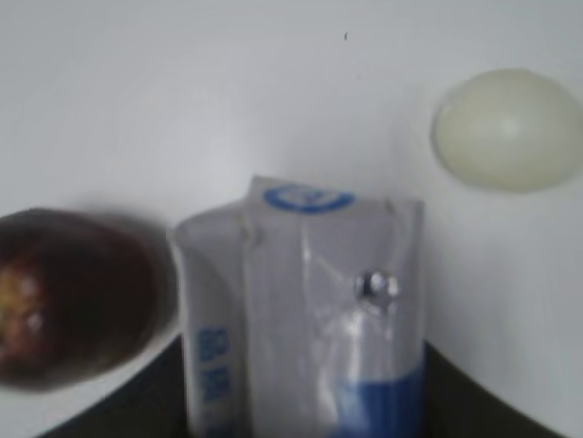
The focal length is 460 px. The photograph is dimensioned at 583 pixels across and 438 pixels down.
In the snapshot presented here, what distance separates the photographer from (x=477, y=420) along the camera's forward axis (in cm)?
6.7

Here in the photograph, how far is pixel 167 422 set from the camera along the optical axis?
6.7 centimetres

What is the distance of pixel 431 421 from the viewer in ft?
0.222

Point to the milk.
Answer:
(306, 312)

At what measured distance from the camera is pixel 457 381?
8.0cm
